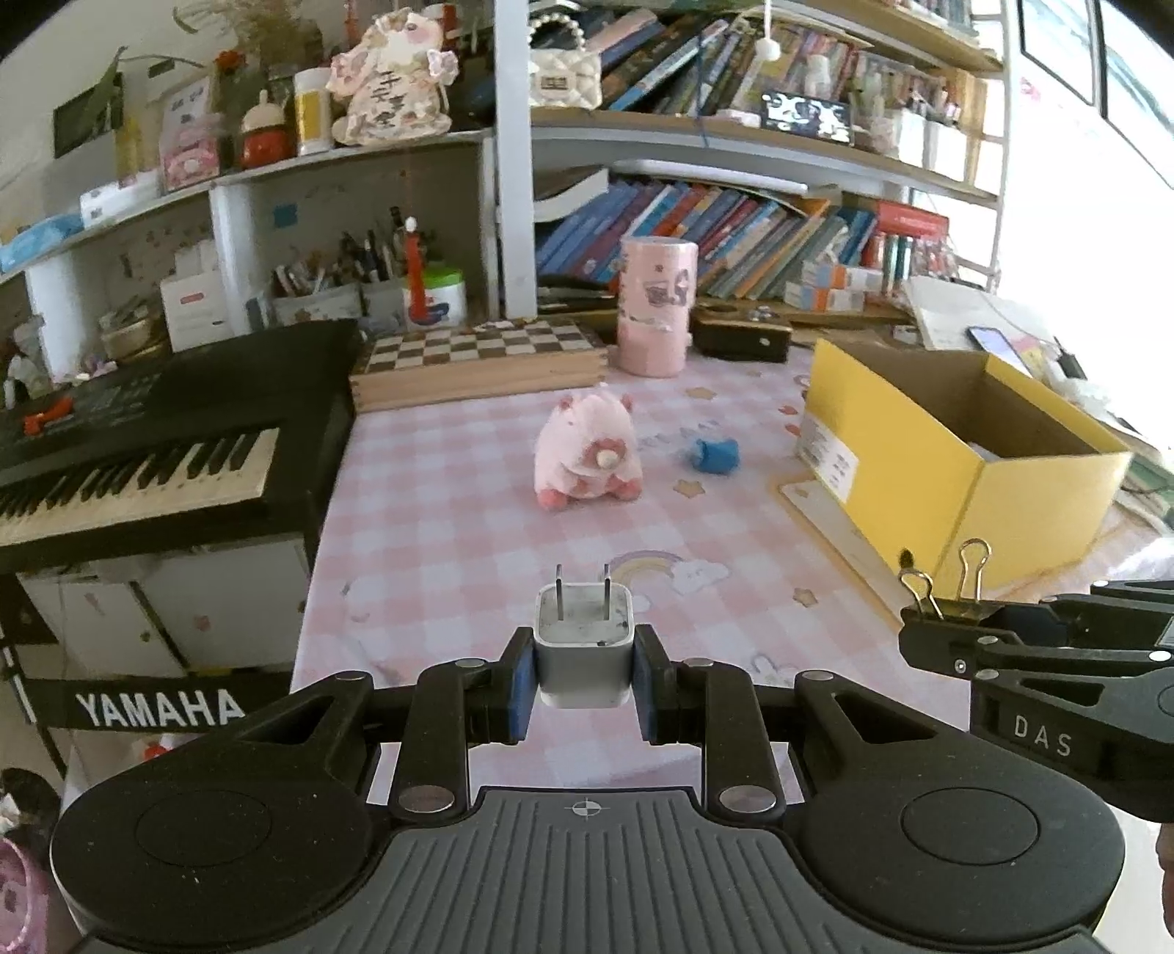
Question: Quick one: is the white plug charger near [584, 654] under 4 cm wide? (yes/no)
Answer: yes

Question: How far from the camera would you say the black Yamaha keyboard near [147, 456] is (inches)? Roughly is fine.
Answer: about 18 in

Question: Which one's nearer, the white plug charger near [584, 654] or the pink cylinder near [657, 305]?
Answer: the white plug charger

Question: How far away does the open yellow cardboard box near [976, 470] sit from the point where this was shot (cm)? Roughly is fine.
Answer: about 27 cm

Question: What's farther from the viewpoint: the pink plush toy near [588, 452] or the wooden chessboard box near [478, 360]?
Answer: the wooden chessboard box

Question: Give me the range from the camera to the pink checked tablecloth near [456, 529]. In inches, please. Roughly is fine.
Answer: about 16 in

